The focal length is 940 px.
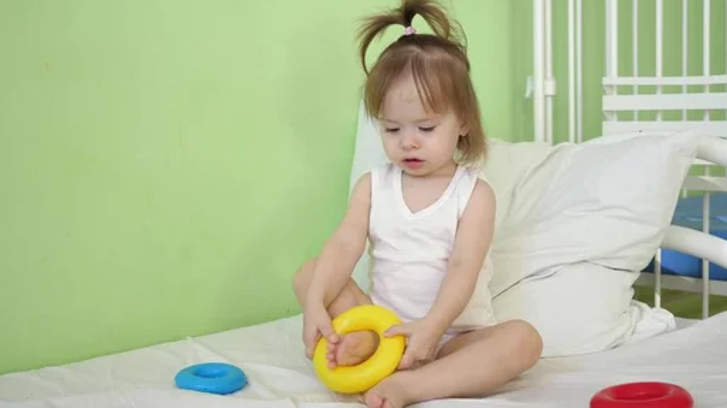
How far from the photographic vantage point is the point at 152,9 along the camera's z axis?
166 cm

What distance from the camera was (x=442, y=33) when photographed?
1.64 metres

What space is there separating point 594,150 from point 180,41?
2.59 feet

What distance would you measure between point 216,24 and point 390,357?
782 mm

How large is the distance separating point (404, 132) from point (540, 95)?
34.0 inches

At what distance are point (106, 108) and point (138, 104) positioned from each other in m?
0.06

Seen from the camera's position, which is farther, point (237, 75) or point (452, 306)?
point (237, 75)

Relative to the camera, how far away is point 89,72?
1591 mm

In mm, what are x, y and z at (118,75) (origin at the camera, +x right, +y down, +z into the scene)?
(-422, -221, 1624)

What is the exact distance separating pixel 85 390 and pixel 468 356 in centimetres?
56

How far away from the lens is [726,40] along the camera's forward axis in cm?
278

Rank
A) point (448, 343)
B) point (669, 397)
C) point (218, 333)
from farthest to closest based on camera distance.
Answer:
point (218, 333)
point (448, 343)
point (669, 397)

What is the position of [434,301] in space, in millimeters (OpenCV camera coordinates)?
(108, 148, 1431)

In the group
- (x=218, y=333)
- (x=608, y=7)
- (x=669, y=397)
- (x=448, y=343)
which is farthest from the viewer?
(x=608, y=7)

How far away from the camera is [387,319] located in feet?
4.34

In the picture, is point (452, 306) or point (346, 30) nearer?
point (452, 306)

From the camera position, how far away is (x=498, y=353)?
1318 millimetres

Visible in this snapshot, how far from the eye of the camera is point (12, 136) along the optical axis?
1.51 metres

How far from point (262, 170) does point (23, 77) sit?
0.50m

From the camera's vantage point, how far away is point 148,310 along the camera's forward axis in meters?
1.71

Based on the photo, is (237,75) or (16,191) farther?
(237,75)

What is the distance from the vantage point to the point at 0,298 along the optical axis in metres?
1.52

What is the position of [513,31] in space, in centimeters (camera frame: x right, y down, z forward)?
(37, -43, 232)
